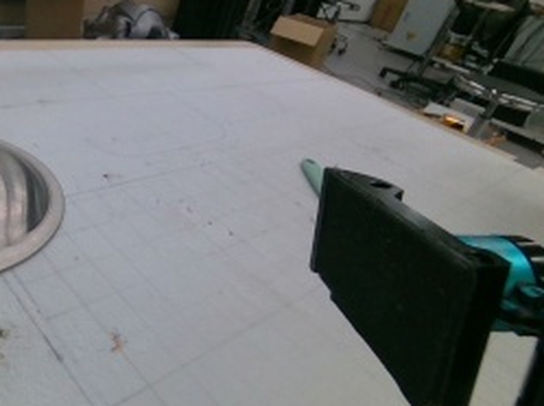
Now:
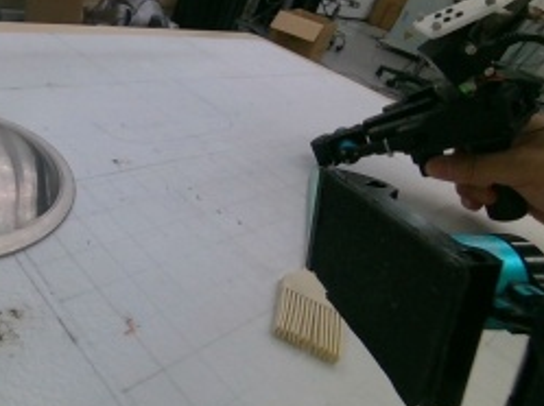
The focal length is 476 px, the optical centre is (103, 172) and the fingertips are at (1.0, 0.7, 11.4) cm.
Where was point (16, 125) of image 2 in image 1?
[6, 143]
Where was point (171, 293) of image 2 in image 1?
[159, 307]
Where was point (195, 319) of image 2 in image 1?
[183, 333]
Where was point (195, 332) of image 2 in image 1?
[183, 347]
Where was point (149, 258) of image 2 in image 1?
[138, 273]
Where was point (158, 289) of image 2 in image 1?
[146, 303]
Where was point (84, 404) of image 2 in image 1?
out of view
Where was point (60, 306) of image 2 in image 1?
[46, 324]
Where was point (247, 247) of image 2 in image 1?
[239, 258]
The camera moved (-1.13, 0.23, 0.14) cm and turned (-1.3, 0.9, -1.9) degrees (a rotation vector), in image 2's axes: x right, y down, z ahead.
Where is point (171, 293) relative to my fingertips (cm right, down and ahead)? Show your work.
Match in image 1: (159, 307)
Lens distortion: small
Without the rotation = (159, 307) rotated by (1.3, -0.9, 1.9) degrees = (147, 297)
Parallax in x = 147 - 171 = -24 px
Pixels from centre = 147 - 103 = 44 px
Depth = (focal length * move right - pixels from centre * move ahead) / parallax = (476 * (-1.13) - 44 * 0.14) / (-24) = (-537.88 - 6.16) / (-24) = -544.04 / (-24) = 22.7 cm
Right of the camera = (x - centre x) * depth / focal length = (171 - 103) * 22.7 / 476 = 3.2 cm
Down from the camera = (y - centre y) * depth / focal length = (293 - 172) * 22.7 / 476 = 5.8 cm
From the fingertips = (right, down, depth) - fingertips = (3.2, 5.8, 22.7) - (1.0, 0.7, 11.4) = (2.2, 5.1, 11.3) cm
Would closing now pinch that exact spot? no
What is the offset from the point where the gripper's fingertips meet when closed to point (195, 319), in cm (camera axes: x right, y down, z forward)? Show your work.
Match in image 1: (183, 333)
Lens distortion: small
Without the rotation = (183, 333) rotated by (1.3, -0.9, 1.9) degrees = (170, 323)
Parallax in x = 170 - 195 = -25 px
Pixels from centre = 170 - 103 = 67 px
Depth = (focal length * move right - pixels from centre * move ahead) / parallax = (476 * (-1.13) - 67 * 0.14) / (-25) = (-537.88 - 9.38) / (-25) = -547.26 / (-25) = 21.9 cm
Right of the camera = (x - centre x) * depth / focal length = (195 - 103) * 21.9 / 476 = 4.2 cm
Down from the camera = (y - centre y) * depth / focal length = (319 - 172) * 21.9 / 476 = 6.8 cm
From the fingertips = (right, down, depth) - fingertips = (4.2, 6.8, 21.9) - (1.0, 0.7, 11.4) = (3.2, 6.1, 10.5) cm
Would closing now pinch that exact spot? no
